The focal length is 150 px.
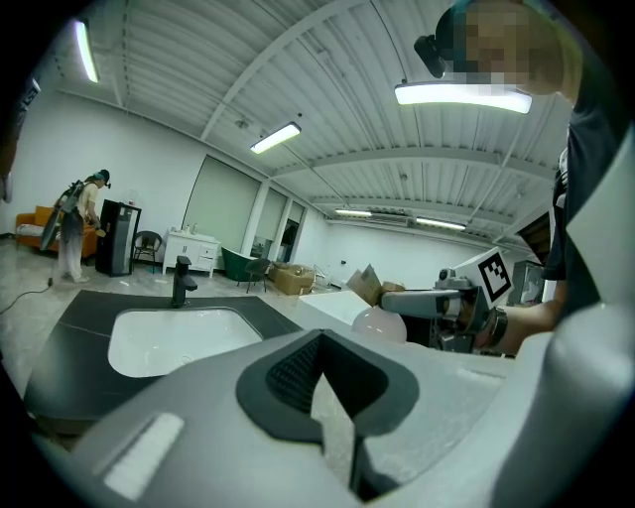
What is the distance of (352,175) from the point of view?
9.493ft

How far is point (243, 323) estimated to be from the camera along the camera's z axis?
511mm

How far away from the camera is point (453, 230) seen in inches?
137.13

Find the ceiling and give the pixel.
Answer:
(326, 89)

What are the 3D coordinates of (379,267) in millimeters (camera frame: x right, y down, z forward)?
(1923, 390, 4547)

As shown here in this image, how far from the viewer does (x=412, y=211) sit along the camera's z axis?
368.0 cm

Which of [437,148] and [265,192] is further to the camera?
[265,192]

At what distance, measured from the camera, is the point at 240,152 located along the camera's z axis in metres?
2.73

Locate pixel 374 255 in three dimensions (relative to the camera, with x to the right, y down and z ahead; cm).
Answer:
(180.0, 1.1, 467.2)

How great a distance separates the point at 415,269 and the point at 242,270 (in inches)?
179.94

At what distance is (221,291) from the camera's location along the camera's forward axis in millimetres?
2274

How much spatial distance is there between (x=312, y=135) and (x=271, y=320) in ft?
8.56

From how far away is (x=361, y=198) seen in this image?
3.80m

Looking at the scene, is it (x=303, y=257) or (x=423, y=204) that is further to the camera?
(x=303, y=257)

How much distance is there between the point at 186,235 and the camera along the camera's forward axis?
2.15 meters

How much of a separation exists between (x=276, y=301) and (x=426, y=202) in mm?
3854

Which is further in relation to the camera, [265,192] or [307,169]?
[265,192]

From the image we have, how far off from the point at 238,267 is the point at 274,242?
161.7cm
